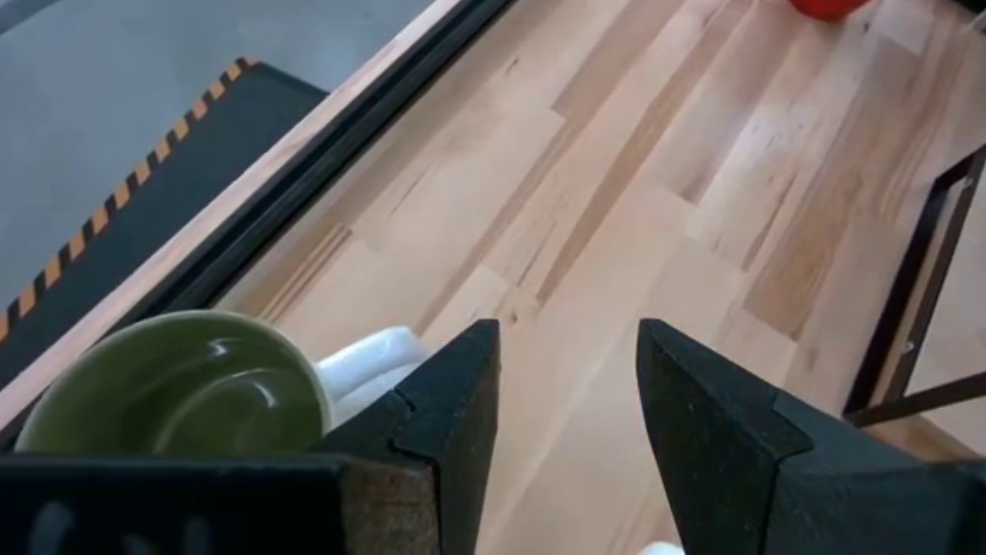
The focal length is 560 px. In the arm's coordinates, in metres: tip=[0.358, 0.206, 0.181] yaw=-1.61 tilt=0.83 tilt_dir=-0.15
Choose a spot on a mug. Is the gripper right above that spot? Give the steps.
Mug: pixel (175, 391)
Where the gripper would land: (502, 463)
Offset right in the image ≈ -0.146 m
Offset up in the image ≈ 0.023 m
Image right, in the arm's axes = (cos(yaw), sin(yaw)) = (cos(-1.61), sin(-1.61)) = (-0.039, -0.999)
Image up, in the arm's axes = (-sin(yaw), cos(yaw)) = (0.999, -0.039)
Move = offset right * image right + offset up * image up = -0.146 * (-0.039, -0.999) + 0.023 * (0.999, -0.039) = (0.029, 0.145) m
New position = tip + move = (0.358, 0.206) + (0.029, 0.145) = (0.387, 0.351) m
Distance to move = sqrt(0.029^2 + 0.145^2) = 0.148 m
Lined up (within 0.02 m)? 0.148 >= 0.02, so no
